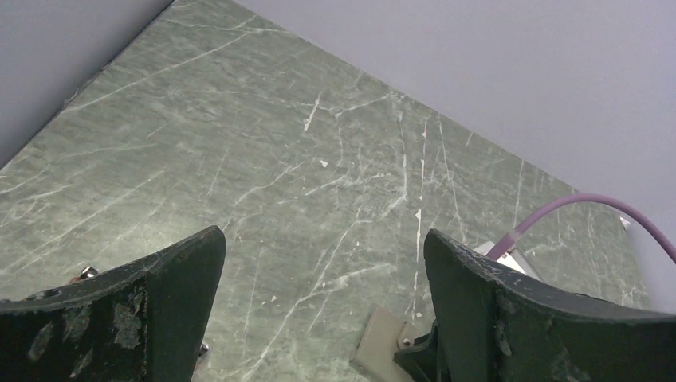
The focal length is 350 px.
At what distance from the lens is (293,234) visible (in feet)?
1.492

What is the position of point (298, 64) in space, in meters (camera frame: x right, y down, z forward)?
(-0.071, -0.235, 0.628)

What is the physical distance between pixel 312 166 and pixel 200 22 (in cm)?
31.7

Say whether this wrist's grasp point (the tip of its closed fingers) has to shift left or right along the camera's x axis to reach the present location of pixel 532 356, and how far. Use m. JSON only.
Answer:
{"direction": "right", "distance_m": 0.045}

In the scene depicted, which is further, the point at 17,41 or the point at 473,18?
the point at 473,18

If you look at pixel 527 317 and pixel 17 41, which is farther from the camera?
pixel 17 41

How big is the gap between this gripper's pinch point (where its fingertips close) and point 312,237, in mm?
319

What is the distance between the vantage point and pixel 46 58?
37.9 cm

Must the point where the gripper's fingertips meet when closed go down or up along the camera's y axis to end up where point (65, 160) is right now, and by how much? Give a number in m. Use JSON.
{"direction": "up", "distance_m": 0.054}

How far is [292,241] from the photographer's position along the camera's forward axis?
1.473ft

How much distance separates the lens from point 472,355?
9.7 cm

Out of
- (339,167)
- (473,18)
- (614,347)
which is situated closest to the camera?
(614,347)

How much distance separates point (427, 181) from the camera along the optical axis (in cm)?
62.0

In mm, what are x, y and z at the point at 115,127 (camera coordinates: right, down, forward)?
(-274, -81, 423)

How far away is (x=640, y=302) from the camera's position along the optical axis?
72.2cm

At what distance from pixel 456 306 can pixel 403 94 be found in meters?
0.670

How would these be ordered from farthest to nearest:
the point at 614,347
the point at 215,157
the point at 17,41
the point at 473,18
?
the point at 473,18
the point at 215,157
the point at 17,41
the point at 614,347

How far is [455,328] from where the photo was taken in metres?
0.110

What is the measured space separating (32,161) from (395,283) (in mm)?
457

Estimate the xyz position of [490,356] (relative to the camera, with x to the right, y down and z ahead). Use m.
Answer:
(0.039, 0.041, 0.086)

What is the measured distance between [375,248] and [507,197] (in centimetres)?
36.2

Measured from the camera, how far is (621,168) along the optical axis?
2.517ft

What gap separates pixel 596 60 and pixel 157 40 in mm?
733

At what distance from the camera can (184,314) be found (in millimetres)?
111

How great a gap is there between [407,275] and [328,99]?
331 mm

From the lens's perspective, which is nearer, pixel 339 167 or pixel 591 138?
pixel 339 167

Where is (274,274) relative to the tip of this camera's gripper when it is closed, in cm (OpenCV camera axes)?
(-7.0, 8.1, 26.8)
